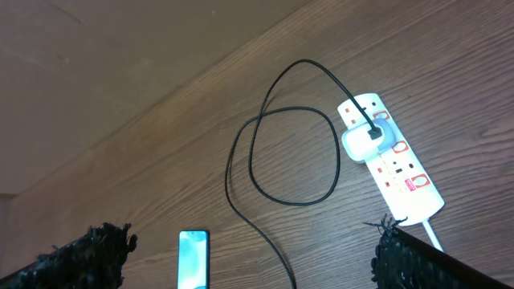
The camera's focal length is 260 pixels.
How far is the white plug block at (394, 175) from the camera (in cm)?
37.7
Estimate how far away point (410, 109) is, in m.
0.407
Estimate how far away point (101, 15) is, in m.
0.466
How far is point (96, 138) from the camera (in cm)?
78.3
